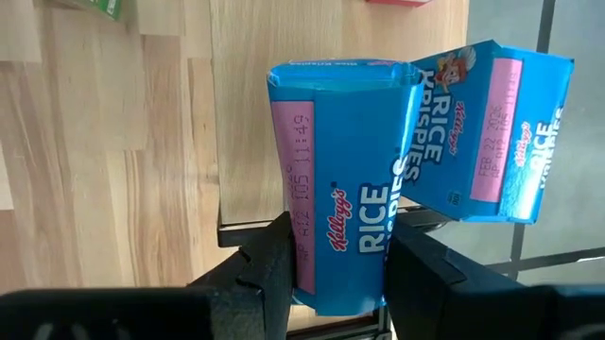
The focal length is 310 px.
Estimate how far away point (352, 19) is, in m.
0.216
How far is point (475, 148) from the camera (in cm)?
11.8
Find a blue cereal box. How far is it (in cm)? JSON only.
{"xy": [477, 166], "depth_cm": 11.7}
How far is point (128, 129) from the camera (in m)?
0.323
